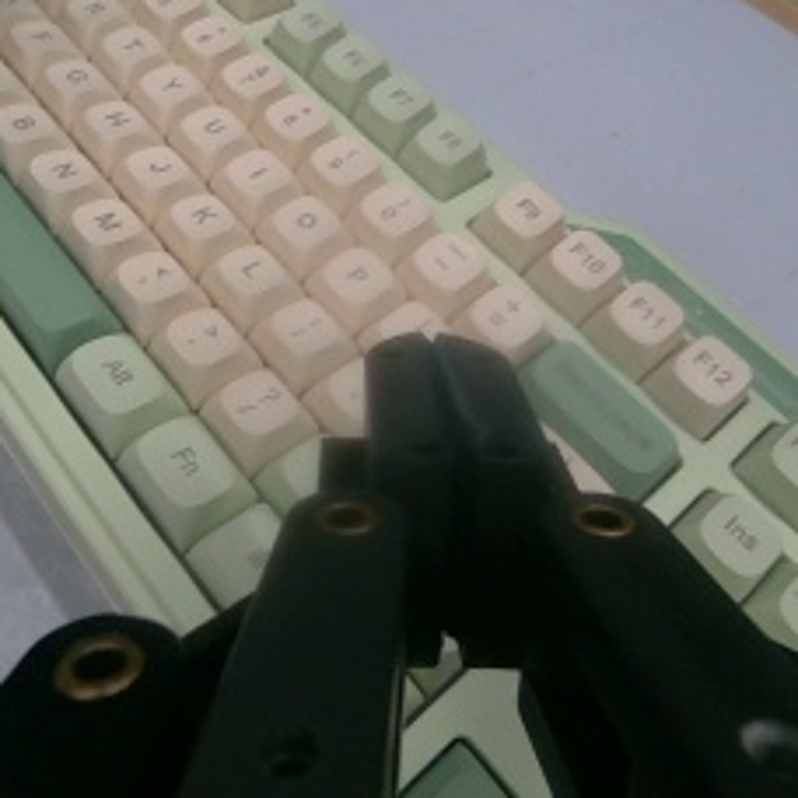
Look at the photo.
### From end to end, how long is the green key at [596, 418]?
3.6 cm

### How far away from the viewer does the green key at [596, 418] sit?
15.8 cm

